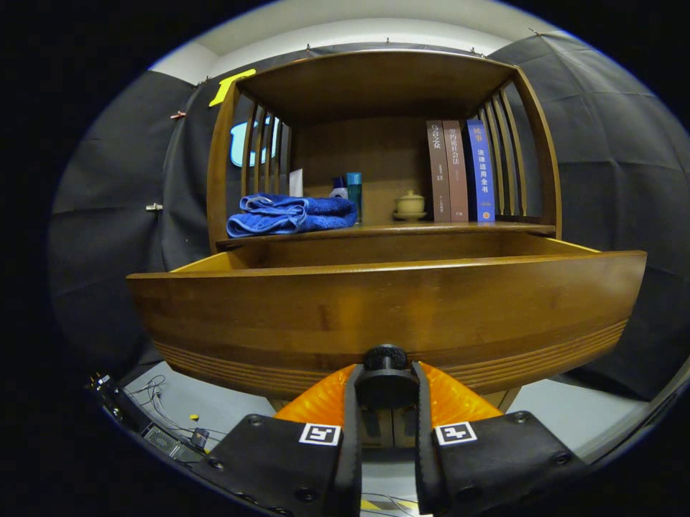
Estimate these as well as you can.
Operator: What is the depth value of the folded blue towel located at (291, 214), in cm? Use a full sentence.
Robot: The camera is separated from the folded blue towel located at (291, 214) by 32.7 cm.
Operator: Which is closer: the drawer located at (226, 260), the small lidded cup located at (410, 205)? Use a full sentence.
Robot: Of the drawer located at (226, 260) and the small lidded cup located at (410, 205), the shallower in depth is the drawer.
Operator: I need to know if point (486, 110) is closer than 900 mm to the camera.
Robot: Yes
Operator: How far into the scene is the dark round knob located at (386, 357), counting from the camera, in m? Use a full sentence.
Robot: The z-distance from the camera to the dark round knob located at (386, 357) is 0.126 m.
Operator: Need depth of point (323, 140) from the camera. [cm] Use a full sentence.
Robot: Relative to the camera, point (323, 140) sits at a depth of 60.5 cm.
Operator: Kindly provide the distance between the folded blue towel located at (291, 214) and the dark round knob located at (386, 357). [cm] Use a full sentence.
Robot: Measured in 3D, the distance from the folded blue towel located at (291, 214) to the dark round knob located at (386, 357) is 26.4 cm.
